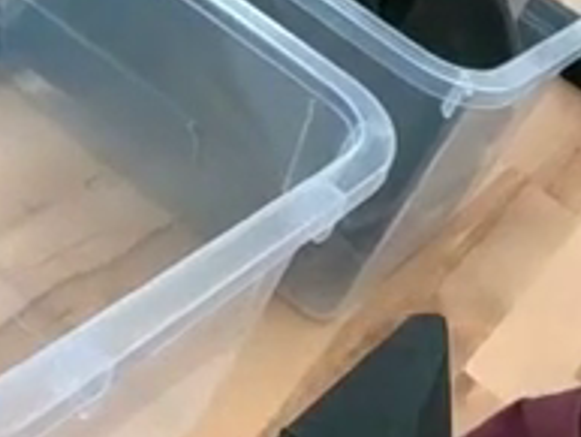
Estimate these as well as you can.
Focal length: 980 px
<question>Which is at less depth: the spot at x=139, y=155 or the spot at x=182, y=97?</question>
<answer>spot at x=182, y=97</answer>
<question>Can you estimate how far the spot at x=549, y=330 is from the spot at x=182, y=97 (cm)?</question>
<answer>23.9</answer>
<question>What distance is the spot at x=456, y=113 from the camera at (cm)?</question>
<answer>35.3</answer>
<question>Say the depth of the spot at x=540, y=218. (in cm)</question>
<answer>57.8</answer>
